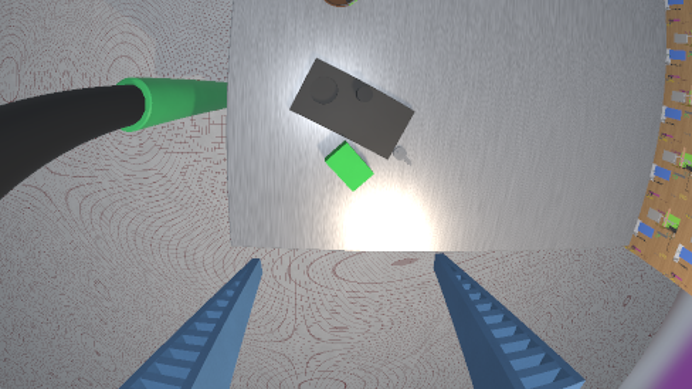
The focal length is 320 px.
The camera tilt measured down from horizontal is 71 deg.
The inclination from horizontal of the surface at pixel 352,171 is 0 deg.
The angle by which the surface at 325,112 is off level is 0 deg.
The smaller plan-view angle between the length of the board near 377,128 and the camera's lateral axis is 28 deg.
